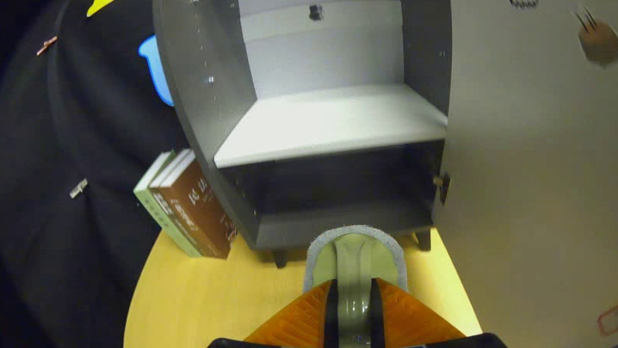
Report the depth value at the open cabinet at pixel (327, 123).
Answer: 39.1 cm
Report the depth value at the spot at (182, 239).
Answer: 54.0 cm
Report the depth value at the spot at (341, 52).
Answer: 49.0 cm
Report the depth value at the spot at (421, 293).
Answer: 39.8 cm
